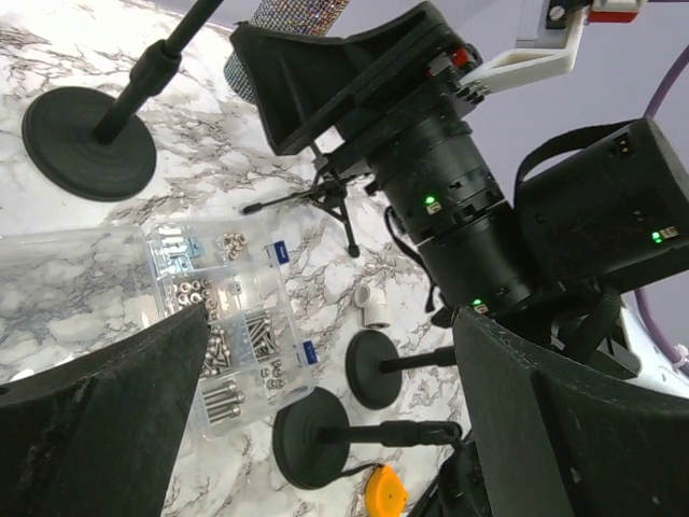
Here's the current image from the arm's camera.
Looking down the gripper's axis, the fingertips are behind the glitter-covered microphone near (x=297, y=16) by 0.17 m.
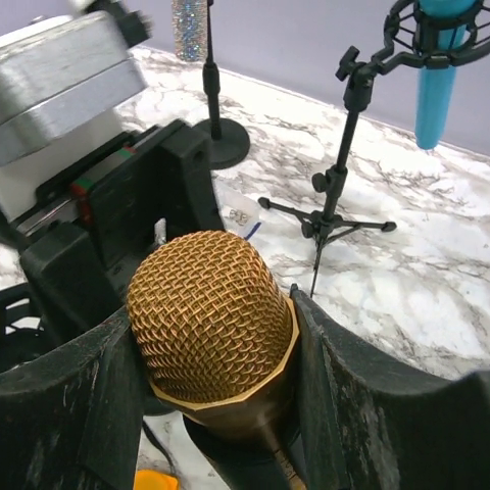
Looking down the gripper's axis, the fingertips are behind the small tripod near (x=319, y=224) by 0.27 m.
